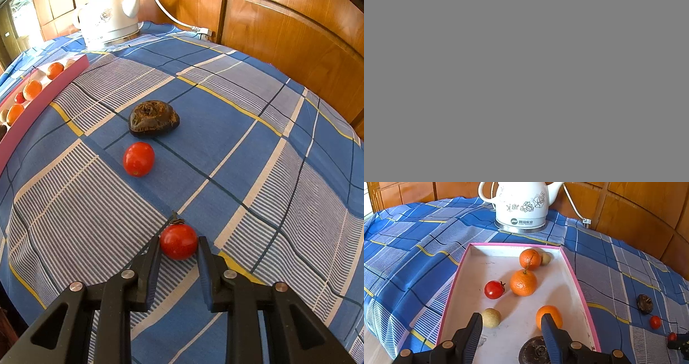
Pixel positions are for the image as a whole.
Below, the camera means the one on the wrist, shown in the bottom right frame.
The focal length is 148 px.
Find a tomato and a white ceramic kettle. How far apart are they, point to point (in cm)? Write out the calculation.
Tomato: at (494, 289), depth ≈ 20.9 cm
White ceramic kettle: at (521, 204), depth ≈ 32.5 cm
Difference in the image plane ≈ 20.0 cm
Depth difference = 32.5 − 20.9 = 11.6 cm
Distance = √(difference in the image plane² + depth difference²) = √(20.0² + 11.6²) = 23.1 cm
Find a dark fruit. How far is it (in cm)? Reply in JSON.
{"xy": [535, 355], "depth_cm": 14.0}
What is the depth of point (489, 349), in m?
0.165
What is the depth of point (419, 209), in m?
0.528
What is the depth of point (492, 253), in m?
0.292
